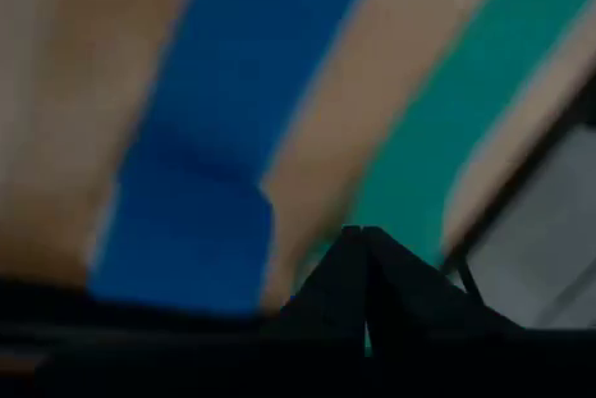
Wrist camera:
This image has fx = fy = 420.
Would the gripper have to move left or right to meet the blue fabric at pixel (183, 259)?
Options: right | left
left
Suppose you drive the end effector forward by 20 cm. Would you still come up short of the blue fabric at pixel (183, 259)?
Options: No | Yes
No
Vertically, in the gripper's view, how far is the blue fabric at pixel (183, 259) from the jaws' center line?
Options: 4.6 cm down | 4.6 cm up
4.6 cm down
